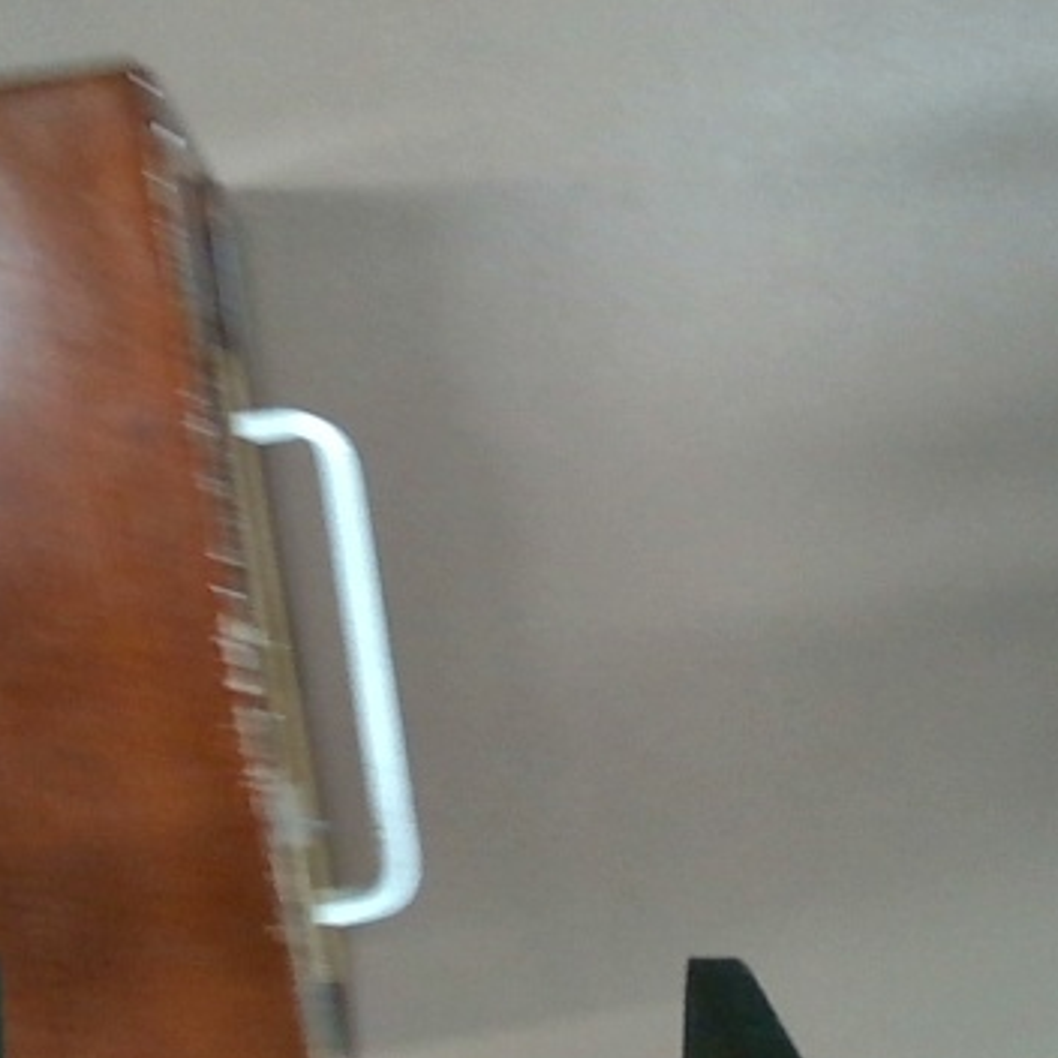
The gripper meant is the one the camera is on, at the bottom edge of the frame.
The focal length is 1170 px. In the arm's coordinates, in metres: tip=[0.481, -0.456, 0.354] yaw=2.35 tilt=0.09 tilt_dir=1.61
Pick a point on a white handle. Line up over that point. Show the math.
White handle: pixel (341, 524)
Where the gripper would land: (340, 602)
Offset right in the picture ≈ 0.001 m
Offset up in the picture ≈ 0.035 m
Picture right, in the arm's axes = (cos(yaw), sin(yaw)) = (cos(2.35), sin(2.35)) = (-0.703, 0.711)
Picture up, in the arm's axes = (-sin(yaw), cos(yaw)) = (-0.711, -0.703)
Move = offset right × picture right + offset up × picture up = 0.001 × (-0.703, 0.711) + 0.035 × (-0.711, -0.703) = (-0.026, -0.024) m
Goal = tip + move = (0.481, -0.456) + (-0.026, -0.024) = (0.455, -0.480) m
Distance to move = √((-0.026)² + (-0.024)²) = 0.035 m
Lined up before moving (within 0.02 m)? 0.035 ≥ 0.02, so no
